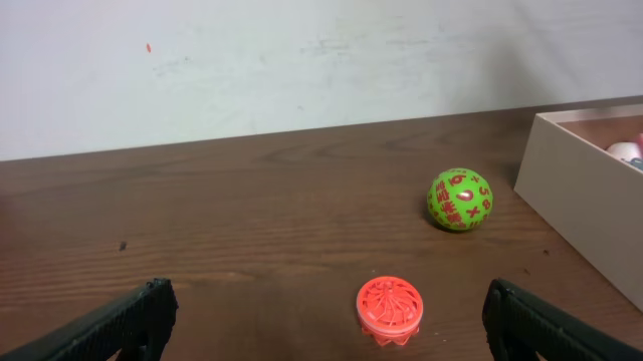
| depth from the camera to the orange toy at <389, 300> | 26.0 centimeters |
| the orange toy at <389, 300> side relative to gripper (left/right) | right |
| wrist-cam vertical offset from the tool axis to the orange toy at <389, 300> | 12.8 centimeters down |
